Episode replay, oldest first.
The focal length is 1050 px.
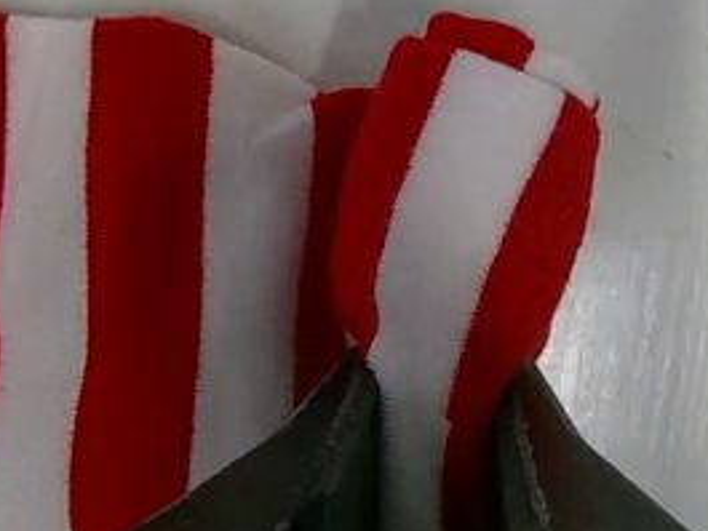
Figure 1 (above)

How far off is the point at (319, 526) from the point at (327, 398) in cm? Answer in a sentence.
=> The vector from the point at (327, 398) to the point at (319, 526) has a length of 3.3 cm.
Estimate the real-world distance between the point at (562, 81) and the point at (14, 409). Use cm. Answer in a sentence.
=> The straight-line distance between the point at (562, 81) and the point at (14, 409) is 8.8 cm.
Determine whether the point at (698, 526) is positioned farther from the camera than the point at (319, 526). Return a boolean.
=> True
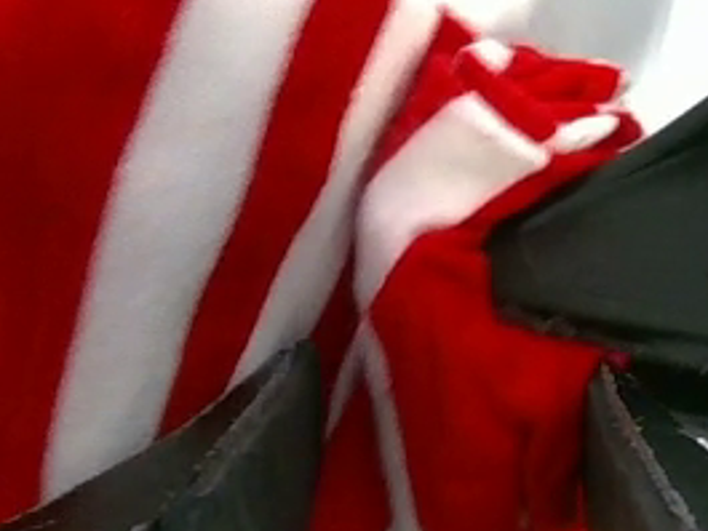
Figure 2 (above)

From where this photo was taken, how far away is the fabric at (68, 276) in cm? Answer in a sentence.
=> The fabric at (68, 276) has a depth from the camera of 11.7 cm.
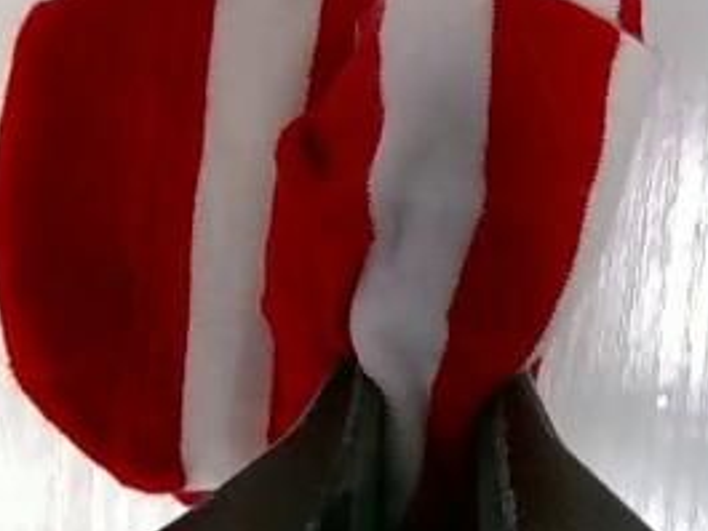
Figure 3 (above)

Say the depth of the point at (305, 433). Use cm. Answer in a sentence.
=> Looking through the camera, the point at (305, 433) is about 11.1 cm away.
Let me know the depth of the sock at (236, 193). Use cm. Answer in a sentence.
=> Measured from the camera, the sock at (236, 193) is 15.3 cm away.
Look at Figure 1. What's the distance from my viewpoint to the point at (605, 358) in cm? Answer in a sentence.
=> The camera's distance to the point at (605, 358) comes out to 16.8 cm.
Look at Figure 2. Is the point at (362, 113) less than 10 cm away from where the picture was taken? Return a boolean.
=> False
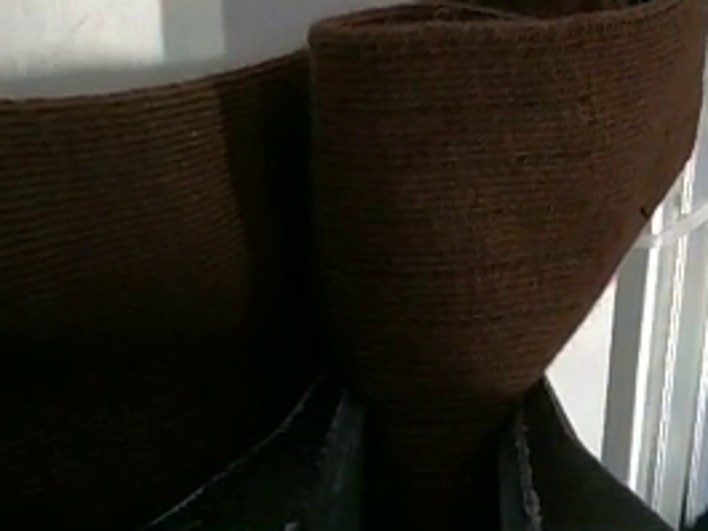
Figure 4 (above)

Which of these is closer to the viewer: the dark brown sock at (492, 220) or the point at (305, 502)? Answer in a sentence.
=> Comparing the dark brown sock at (492, 220) with the point at (305, 502), the nearer to the camera is the point at (305, 502).
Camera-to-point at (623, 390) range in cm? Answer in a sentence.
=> From the lens, the point at (623, 390) is about 24.5 cm away.
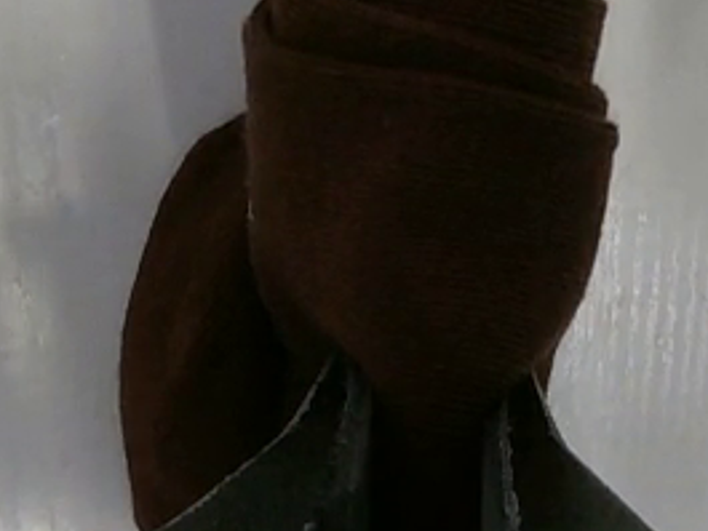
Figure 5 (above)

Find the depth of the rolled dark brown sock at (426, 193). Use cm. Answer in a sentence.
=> The distance from the camera to the rolled dark brown sock at (426, 193) is 12.0 cm.
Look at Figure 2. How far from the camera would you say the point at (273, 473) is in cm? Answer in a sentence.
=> The estimated depth of the point at (273, 473) from the camera is 12.3 cm.
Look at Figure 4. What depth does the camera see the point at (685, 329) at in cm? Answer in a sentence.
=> In camera coordinates, the point at (685, 329) has a depth of 26.9 cm.
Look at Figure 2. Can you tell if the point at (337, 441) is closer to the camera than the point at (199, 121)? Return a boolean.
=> False
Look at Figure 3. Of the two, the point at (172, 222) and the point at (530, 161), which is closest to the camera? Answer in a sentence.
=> Comparing the point at (172, 222) with the point at (530, 161), the nearer to the camera is the point at (530, 161).
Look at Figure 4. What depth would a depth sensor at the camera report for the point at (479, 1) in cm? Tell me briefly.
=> The point at (479, 1) sits 14.5 cm from the camera.
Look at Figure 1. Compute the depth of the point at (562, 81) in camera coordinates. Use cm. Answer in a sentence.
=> Measured from the camera, the point at (562, 81) is 13.9 cm away.
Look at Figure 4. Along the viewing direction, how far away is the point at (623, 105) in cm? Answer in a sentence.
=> Seen from the camera, the point at (623, 105) lies at a depth of 11.8 cm.
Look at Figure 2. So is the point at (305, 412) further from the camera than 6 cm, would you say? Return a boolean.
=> True
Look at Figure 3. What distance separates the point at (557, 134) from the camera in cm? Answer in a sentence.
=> The camera is separated from the point at (557, 134) by 11.9 cm.
